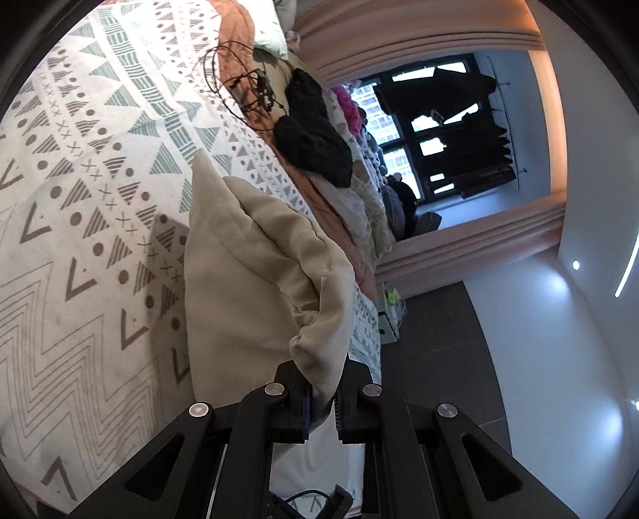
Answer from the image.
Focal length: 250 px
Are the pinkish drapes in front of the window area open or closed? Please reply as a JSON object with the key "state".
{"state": "open"}

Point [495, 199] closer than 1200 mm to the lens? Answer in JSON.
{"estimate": false}

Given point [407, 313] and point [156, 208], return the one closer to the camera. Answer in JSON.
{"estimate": "point [156, 208]"}

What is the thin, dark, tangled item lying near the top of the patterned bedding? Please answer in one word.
Cable

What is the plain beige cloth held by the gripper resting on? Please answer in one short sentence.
The beige cloth is resting on the bedding with printed triangles and zigzags.

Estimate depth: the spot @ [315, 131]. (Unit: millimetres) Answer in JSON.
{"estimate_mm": 822}

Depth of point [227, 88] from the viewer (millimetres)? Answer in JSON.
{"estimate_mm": 516}

